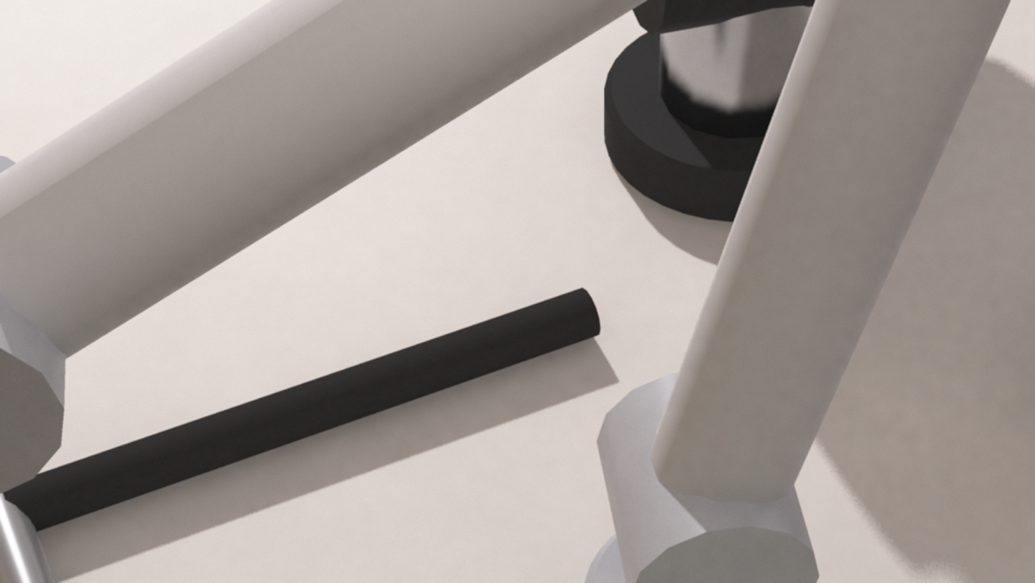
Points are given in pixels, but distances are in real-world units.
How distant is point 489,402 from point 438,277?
89mm

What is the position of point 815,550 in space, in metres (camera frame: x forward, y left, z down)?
(0.934, -0.133, 0.115)

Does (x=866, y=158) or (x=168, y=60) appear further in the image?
(x=168, y=60)

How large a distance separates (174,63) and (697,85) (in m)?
0.487

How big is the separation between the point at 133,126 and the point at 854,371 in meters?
0.499

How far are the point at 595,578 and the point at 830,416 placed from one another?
0.551ft

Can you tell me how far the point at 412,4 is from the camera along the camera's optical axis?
581 mm

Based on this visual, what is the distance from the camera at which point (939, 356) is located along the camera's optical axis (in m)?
1.014

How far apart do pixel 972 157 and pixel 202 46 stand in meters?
0.602

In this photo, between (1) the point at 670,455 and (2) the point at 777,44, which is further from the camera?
(2) the point at 777,44

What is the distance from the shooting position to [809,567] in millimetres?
806

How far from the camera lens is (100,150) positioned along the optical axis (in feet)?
1.968

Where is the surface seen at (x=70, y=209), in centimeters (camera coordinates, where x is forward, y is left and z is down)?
(59.9, 12.7, -2.3)

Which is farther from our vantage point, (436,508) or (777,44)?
(777,44)

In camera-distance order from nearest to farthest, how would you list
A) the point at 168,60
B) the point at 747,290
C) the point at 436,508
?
1. the point at 747,290
2. the point at 436,508
3. the point at 168,60

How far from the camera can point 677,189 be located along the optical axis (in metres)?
1.073

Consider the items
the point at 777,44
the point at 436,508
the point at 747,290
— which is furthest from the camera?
the point at 777,44

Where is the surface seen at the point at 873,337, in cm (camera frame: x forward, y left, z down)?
(102.3, -17.3, 2.3)

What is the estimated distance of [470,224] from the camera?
3.566 feet

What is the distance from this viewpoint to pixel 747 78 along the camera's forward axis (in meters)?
1.048

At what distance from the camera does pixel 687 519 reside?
0.789 m

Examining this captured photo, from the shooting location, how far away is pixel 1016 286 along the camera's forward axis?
3.429 feet

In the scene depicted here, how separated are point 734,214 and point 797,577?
0.304m
